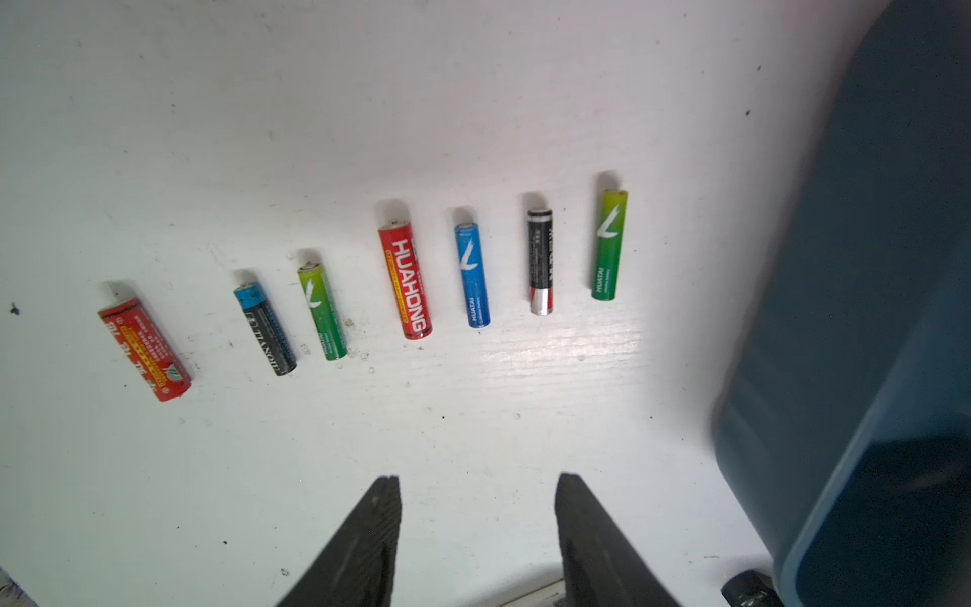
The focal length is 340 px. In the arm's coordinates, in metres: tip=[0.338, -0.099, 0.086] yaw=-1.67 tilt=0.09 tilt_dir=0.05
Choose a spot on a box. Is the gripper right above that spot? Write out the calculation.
Box: pixel (867, 314)
Spot straight below the gripper: (484, 347)
Error right in the image: about 0.122 m
Error up in the image: about 0.038 m
Image right, in the arm's axes = (cos(yaw), sin(yaw)) = (cos(-1.67), sin(-1.67)) = (-0.099, -0.995)
Image up, in the arm's axes = (-sin(yaw), cos(yaw)) = (0.995, -0.099)
Move = error right * image right + error up * image up = 0.122 * (-0.099, -0.995) + 0.038 * (0.995, -0.099) = (0.026, -0.125) m
Target = tip + move = (0.338, -0.099) + (0.026, -0.125) = (0.364, -0.224) m
Distance to move = sqrt(0.026^2 + (-0.125)^2) = 0.128 m
Lined up (within 0.02 m)? 0.128 >= 0.02, so no
